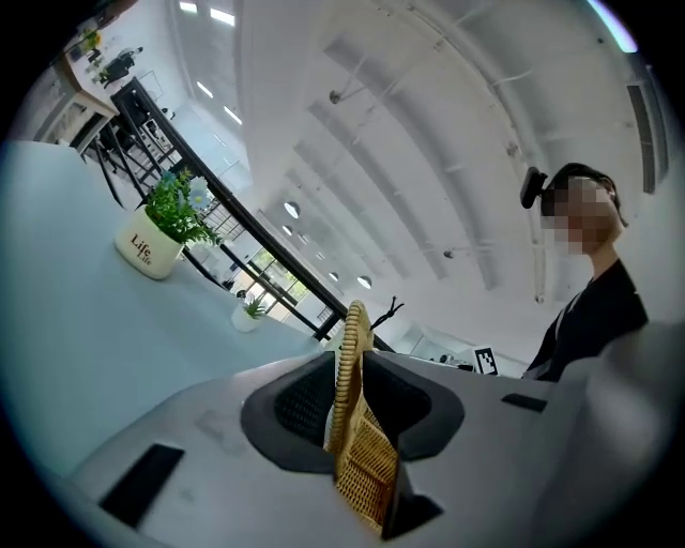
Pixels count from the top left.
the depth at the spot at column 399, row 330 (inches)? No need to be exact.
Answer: I'd estimate 177 inches.
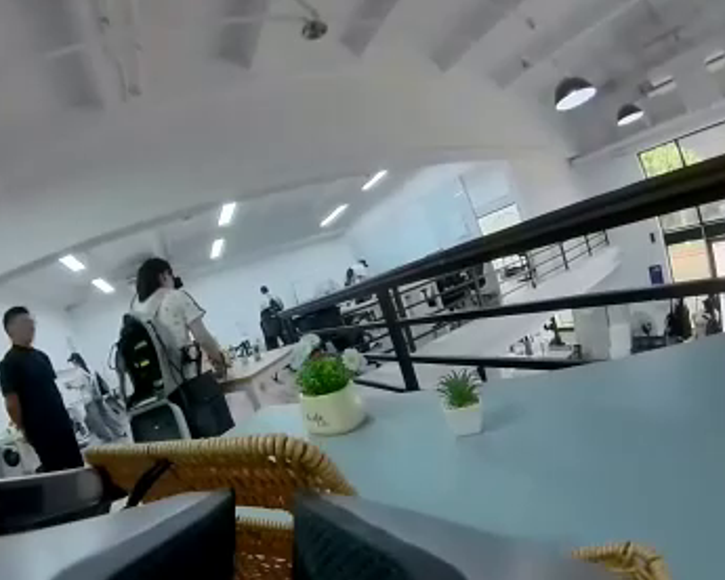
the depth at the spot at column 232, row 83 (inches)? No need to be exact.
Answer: I'd estimate 105 inches.
